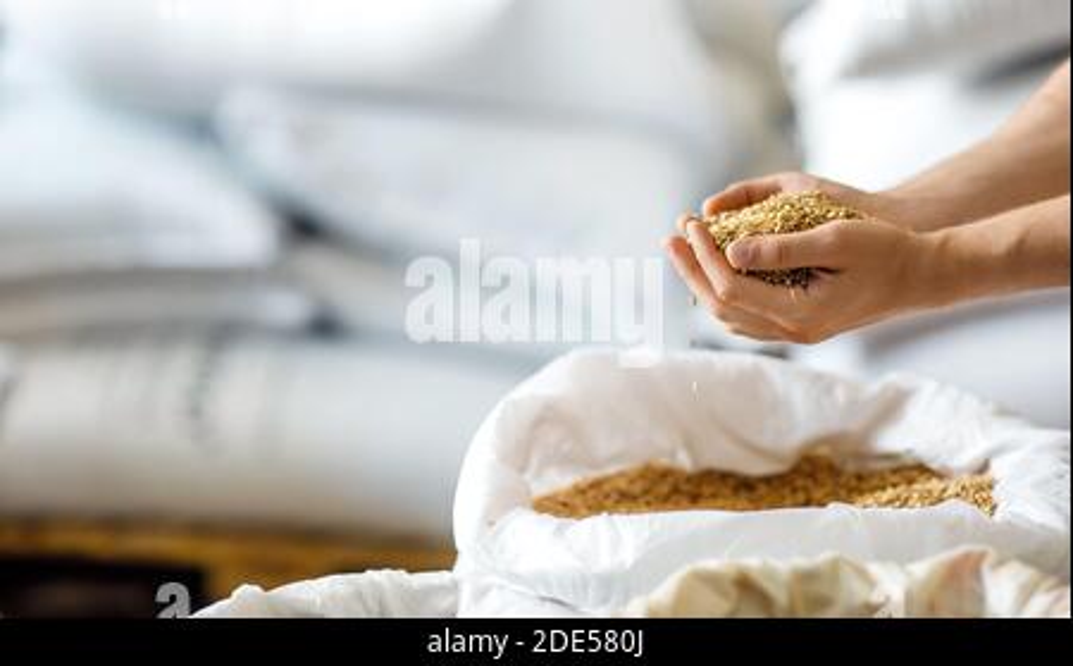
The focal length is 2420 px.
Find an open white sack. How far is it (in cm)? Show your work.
Location: (742, 442)
Edges: (461, 476), (1067, 466)
Size in pixels = sqrt((1067 - 461)^2 + (476 - 466)^2) = 606 px
Actual size: about 44.0 cm
Depth = focal length * actual size / size in pixels = 2420 * 44.0 / 606 = 175.7 cm
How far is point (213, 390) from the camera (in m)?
2.246
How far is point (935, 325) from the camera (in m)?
2.075
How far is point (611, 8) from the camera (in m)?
2.196
